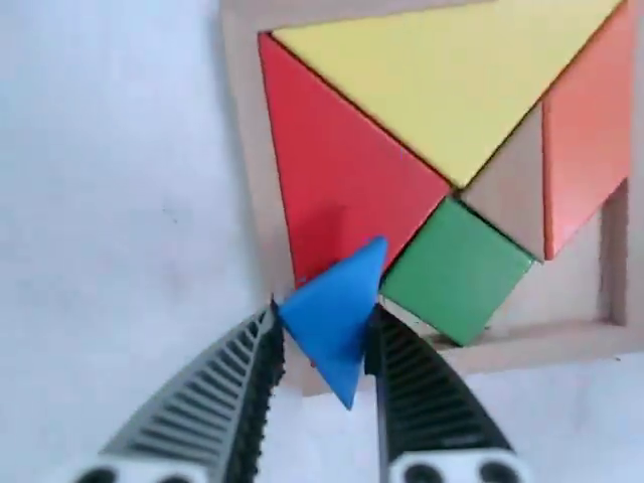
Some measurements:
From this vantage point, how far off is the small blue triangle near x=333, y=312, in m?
Roughly 0.115 m.

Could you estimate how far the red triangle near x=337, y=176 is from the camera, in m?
Roughly 0.131 m.

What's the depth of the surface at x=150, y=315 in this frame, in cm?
Roughly 14.9 cm.

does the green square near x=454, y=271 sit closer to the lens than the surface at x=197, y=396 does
No.

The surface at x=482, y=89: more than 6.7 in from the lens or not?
No.

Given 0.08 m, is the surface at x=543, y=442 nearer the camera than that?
No.

